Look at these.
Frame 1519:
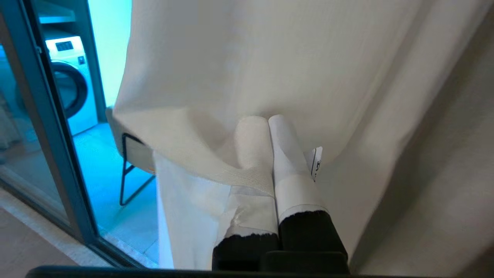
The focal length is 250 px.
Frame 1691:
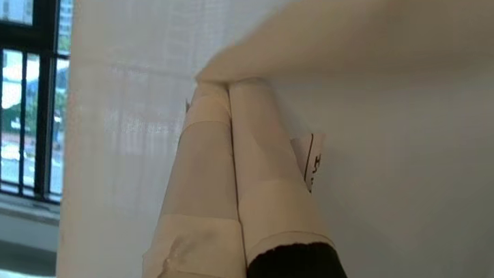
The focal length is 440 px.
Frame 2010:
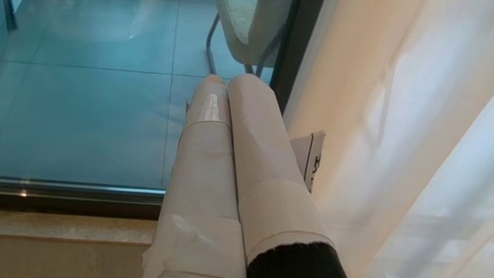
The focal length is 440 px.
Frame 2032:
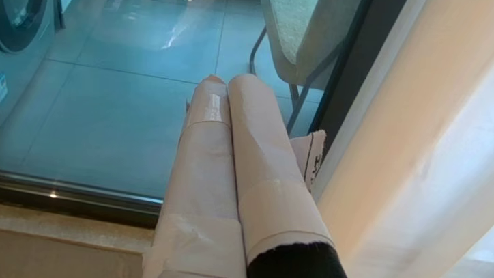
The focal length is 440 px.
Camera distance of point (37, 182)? Around 1.29 metres.
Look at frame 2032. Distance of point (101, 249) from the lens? Around 1.24 metres.
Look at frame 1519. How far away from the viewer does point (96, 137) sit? Around 2.27 metres.
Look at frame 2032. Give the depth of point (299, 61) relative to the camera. Around 0.89 metres.
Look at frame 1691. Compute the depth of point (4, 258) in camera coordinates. Around 2.08 metres.
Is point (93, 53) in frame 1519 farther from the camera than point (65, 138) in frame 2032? Yes.
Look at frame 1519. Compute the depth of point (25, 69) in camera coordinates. Around 0.86 metres.
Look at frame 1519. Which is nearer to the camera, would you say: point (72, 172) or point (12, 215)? Point (72, 172).
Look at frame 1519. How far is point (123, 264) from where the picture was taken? Around 1.37 metres.
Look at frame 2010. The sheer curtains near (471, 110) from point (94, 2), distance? Around 0.69 metres.
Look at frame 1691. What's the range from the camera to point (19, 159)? Around 2.12 metres.
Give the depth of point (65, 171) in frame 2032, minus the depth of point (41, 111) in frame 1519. 0.30 metres.
